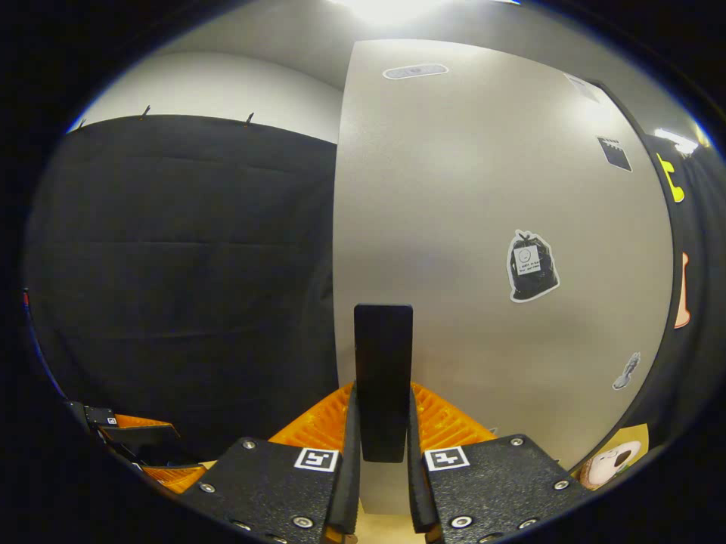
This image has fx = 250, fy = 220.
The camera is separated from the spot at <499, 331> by 13cm.
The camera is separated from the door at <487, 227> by 14cm.
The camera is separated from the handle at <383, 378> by 12cm.
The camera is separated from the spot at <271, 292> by 66cm.
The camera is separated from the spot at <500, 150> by 13cm.
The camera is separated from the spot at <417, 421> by 9cm.
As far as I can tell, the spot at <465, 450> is 6cm from the camera.
